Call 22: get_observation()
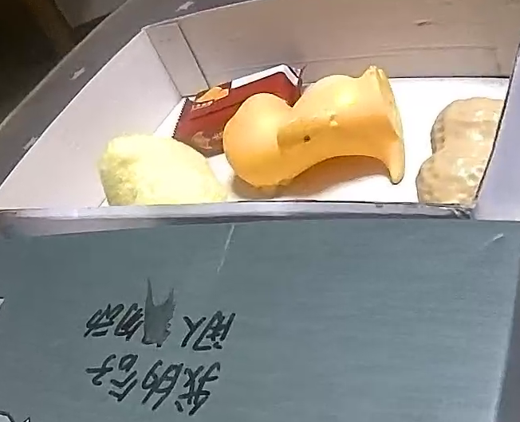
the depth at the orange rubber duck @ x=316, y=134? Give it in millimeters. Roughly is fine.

Somewhere near 270 mm.

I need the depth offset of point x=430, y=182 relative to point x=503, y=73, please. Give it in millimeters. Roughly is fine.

Something like -87 mm.

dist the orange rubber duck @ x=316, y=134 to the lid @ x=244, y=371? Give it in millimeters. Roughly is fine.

Somewhere around 154 mm.

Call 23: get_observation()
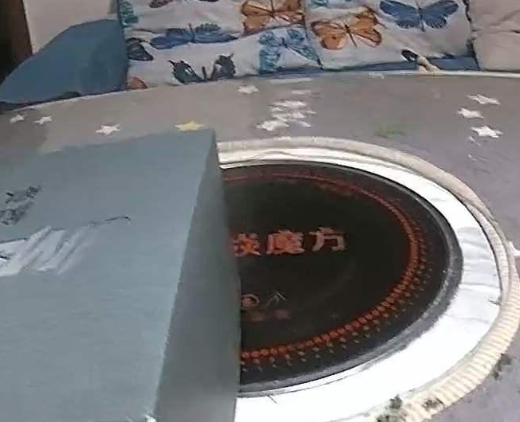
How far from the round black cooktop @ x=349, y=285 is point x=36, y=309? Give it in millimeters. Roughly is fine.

The distance is about 164 mm.

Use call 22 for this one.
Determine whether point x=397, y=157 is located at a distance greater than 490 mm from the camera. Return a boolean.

False

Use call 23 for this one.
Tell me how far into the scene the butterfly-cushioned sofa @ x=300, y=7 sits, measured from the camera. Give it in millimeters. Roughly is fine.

Estimated at 1806 mm.

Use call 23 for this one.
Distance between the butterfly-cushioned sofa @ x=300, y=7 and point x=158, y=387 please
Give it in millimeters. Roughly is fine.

I get 1809 mm.

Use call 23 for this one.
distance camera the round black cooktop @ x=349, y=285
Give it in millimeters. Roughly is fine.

Maybe 295 mm.

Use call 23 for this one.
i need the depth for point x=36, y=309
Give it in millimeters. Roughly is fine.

The depth is 180 mm.

